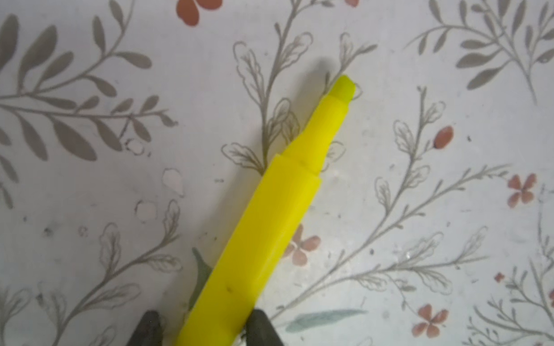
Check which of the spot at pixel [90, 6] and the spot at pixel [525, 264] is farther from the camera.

spot at pixel [525, 264]

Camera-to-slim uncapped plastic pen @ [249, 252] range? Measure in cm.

8.2

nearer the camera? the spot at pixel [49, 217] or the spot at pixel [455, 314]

spot at pixel [49, 217]

